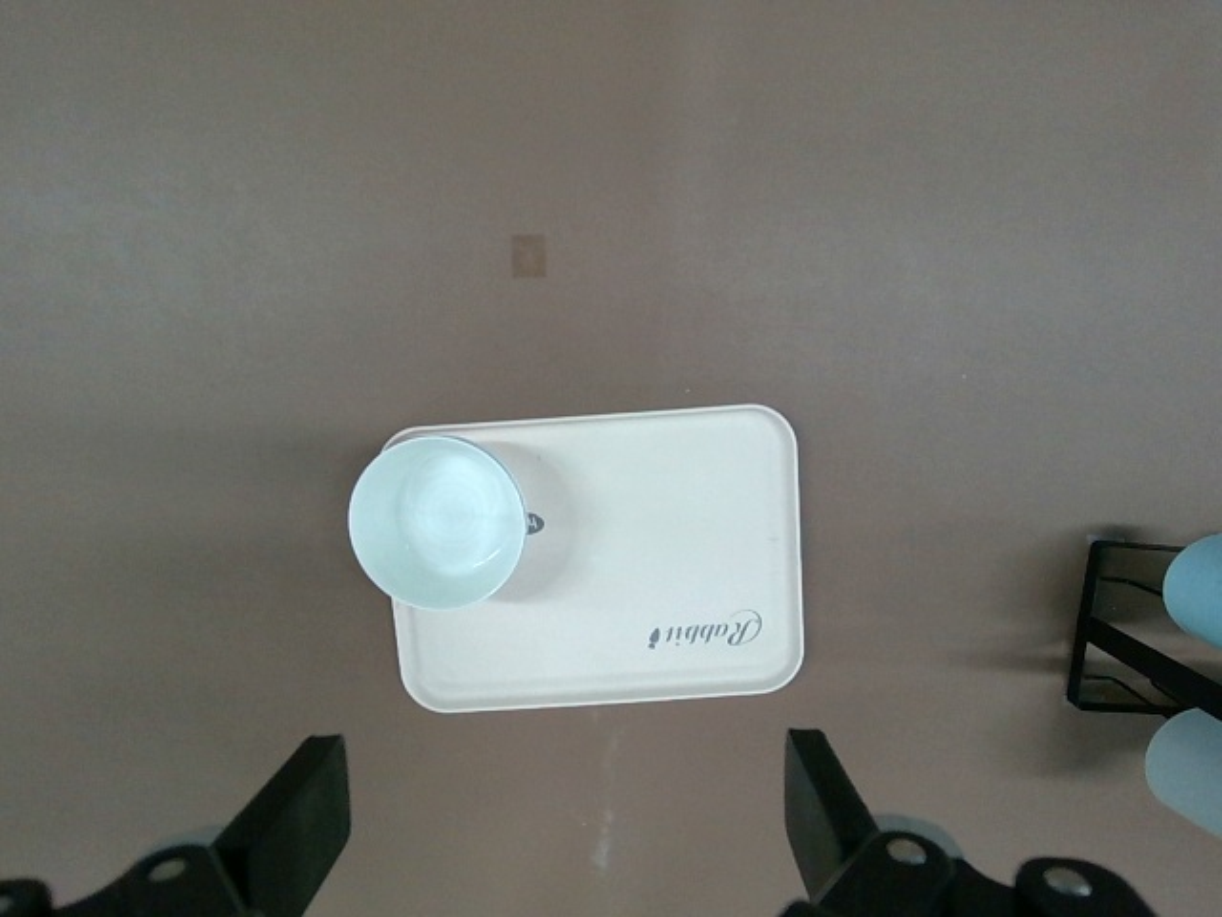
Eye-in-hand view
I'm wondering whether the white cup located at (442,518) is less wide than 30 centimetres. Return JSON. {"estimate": true}
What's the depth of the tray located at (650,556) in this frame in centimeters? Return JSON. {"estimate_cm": 55.8}
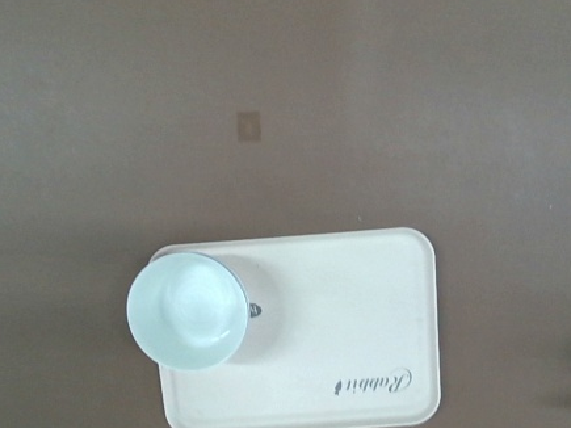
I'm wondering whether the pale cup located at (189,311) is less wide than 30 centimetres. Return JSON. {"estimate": true}
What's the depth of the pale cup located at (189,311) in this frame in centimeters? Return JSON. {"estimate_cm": 54.4}
